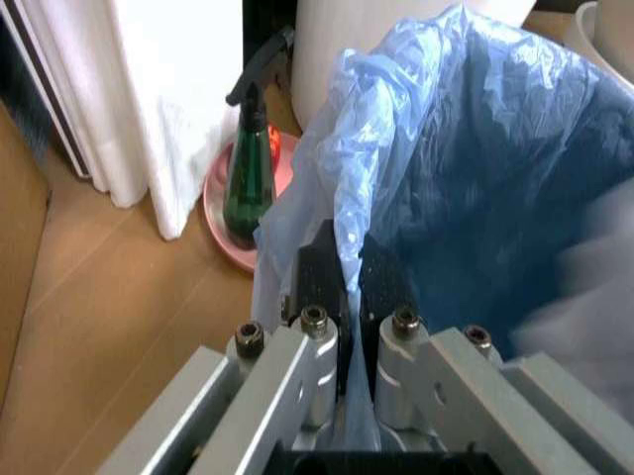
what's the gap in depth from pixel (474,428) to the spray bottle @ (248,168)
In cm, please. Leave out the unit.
32.9
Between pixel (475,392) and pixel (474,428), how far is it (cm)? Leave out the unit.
0.6
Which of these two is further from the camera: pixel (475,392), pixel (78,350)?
pixel (78,350)
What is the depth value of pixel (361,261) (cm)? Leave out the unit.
10.8
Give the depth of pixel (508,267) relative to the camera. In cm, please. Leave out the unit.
22.5
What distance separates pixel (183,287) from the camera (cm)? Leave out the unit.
43.9
